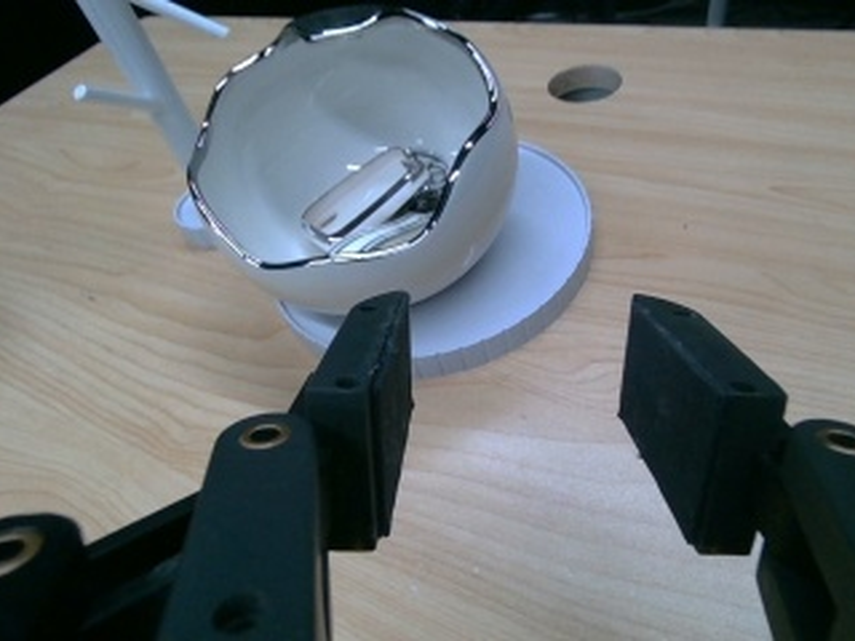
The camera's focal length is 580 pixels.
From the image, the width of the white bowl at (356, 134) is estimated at 12 centimeters.
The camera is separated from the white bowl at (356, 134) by 30 centimeters.
